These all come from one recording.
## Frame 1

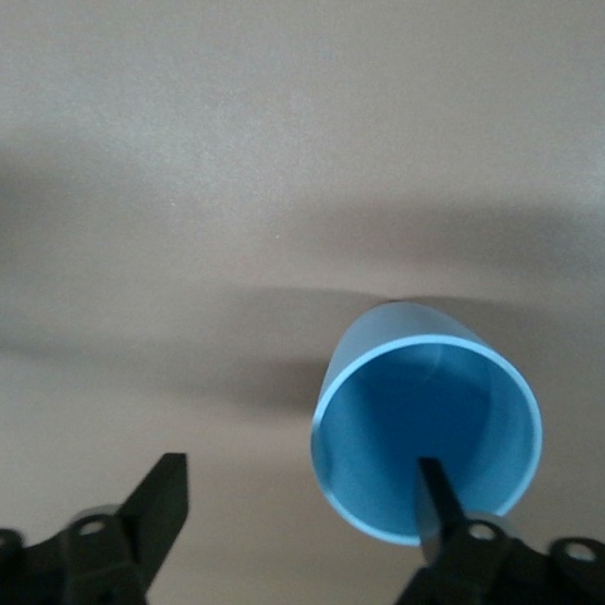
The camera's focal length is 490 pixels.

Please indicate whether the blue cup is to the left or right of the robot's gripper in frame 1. right
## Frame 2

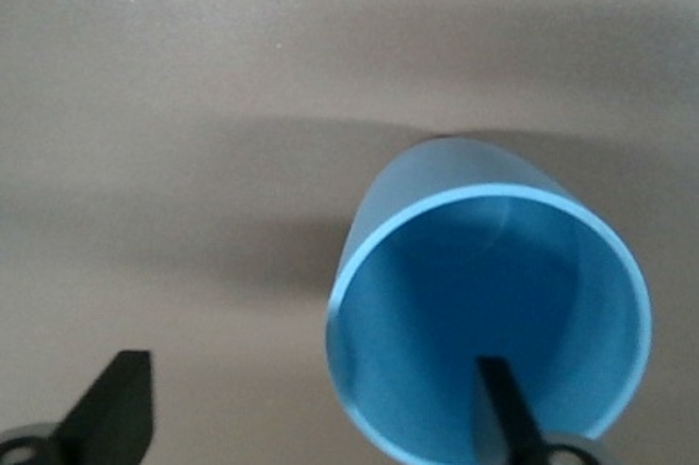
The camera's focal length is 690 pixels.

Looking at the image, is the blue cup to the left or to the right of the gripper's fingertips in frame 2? right
